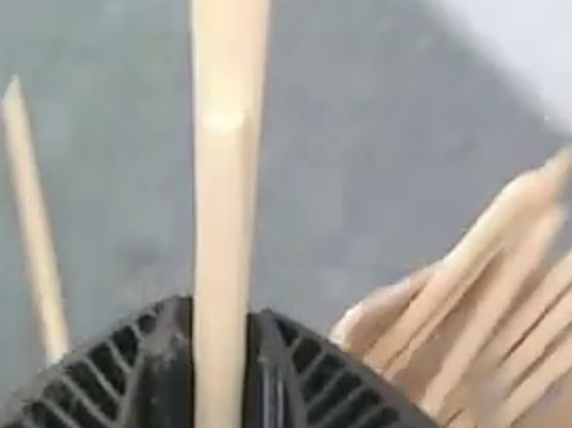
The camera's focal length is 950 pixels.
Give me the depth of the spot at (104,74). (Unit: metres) About 0.41 m
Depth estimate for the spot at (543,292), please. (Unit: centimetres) About 24 cm
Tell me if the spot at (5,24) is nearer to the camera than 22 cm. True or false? False
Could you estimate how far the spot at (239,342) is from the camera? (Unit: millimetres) About 125 mm
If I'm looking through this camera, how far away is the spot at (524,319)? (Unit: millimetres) About 246 mm
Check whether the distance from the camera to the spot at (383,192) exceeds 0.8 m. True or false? False
